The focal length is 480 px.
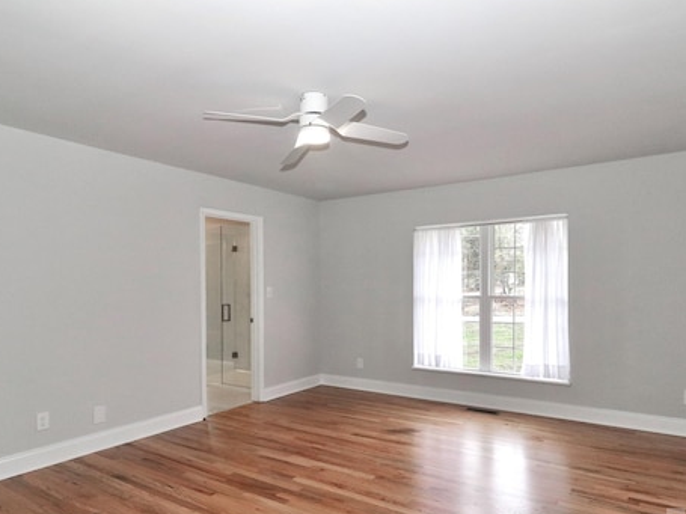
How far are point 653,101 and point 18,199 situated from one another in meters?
4.31

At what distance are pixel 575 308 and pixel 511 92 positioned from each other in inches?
104

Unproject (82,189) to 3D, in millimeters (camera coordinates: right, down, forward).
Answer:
(-2094, -541, 3829)

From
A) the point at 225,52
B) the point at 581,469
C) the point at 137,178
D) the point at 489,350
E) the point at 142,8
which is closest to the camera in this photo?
the point at 142,8

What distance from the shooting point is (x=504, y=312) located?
4991 millimetres

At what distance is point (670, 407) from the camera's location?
417 centimetres

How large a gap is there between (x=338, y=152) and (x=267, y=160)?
2.17 feet

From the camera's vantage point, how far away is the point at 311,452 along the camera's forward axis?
147 inches

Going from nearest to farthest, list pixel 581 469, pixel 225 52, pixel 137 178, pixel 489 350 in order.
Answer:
pixel 225 52 → pixel 581 469 → pixel 137 178 → pixel 489 350

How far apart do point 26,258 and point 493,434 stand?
13.1 ft

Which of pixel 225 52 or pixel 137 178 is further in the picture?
pixel 137 178

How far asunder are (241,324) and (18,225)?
3.69 m

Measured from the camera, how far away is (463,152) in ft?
13.4

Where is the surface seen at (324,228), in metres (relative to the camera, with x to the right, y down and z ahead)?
(-0.24, -0.37, 6.35)

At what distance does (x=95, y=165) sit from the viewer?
12.9ft

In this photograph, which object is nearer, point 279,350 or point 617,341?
point 617,341

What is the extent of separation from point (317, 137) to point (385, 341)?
3616 millimetres

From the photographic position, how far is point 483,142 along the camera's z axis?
3.79 metres

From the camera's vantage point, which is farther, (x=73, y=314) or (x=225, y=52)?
(x=73, y=314)

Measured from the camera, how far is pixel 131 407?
4.10 meters

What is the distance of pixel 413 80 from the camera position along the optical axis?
2.62 m

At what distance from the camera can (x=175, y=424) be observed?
4417 mm

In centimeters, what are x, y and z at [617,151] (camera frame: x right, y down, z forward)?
(234, -90, 412)
